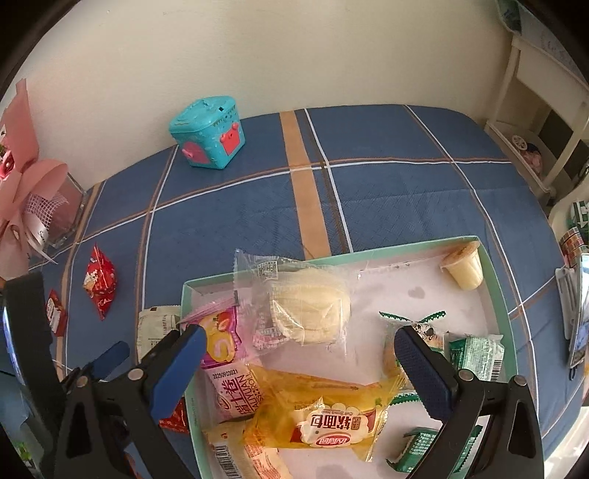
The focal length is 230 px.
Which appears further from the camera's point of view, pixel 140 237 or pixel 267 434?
pixel 140 237

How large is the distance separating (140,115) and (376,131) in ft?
1.318

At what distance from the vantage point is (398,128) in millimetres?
294

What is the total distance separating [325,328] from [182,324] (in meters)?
0.114

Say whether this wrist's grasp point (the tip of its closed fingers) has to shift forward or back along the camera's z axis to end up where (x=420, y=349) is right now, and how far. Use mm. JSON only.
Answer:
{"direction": "back", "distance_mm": 49}

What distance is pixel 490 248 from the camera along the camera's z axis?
19.8 cm

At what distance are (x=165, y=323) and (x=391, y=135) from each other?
1.229 ft

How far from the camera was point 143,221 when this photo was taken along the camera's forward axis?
25.7 centimetres

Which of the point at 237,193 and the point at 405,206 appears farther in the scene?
the point at 237,193

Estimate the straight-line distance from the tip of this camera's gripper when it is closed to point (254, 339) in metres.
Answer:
0.042

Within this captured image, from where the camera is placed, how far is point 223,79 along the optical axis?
0.260m

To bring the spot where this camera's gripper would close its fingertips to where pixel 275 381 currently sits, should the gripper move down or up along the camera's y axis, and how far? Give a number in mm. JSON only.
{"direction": "down", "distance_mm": 46}

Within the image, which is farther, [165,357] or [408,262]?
[408,262]

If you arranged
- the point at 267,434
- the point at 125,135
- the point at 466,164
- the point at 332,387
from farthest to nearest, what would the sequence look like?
the point at 125,135
the point at 466,164
the point at 332,387
the point at 267,434

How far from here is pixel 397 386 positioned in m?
0.139

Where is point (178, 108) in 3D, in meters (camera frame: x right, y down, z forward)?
(-0.204, -0.257, 0.281)

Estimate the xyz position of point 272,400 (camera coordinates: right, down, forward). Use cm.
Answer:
(-1.6, 8.8, 12.1)

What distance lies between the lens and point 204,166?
0.285m

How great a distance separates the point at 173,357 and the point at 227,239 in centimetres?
17.1

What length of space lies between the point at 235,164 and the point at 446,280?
292 mm

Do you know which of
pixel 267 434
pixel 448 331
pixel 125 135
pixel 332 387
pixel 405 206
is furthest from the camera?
pixel 125 135

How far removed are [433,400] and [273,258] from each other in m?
0.135

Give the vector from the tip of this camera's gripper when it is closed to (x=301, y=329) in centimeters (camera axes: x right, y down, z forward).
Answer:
(0.1, 0.9, 1.2)

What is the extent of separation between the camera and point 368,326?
7.18 inches

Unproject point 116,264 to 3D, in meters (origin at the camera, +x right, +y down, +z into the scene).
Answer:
(-0.249, 0.007, 0.236)

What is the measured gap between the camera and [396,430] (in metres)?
0.140

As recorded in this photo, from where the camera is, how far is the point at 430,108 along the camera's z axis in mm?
328
